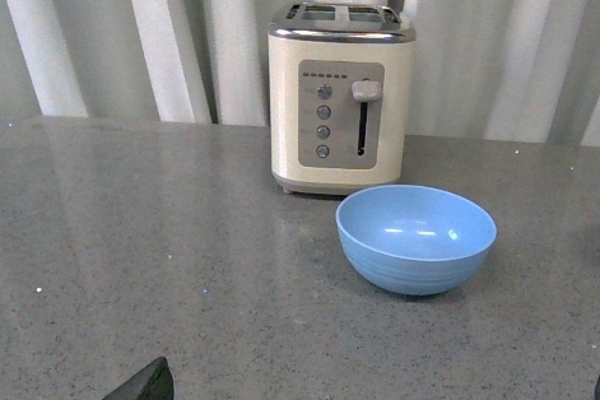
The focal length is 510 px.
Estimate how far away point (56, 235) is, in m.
0.497
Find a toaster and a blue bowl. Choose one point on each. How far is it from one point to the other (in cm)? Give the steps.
Toaster: at (342, 57), depth ≈ 48.7 cm
Blue bowl: at (415, 240), depth ≈ 48.9 cm
Gap in the image plane ≈ 18.9 cm
Depth gap = 48.9 - 48.7 = 0.2 cm
Total distance = sqrt(gap in the image plane^2 + depth gap^2) = sqrt(18.9^2 + 0.2^2) = 18.9 cm
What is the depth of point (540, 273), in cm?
46.8
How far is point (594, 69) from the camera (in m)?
0.740
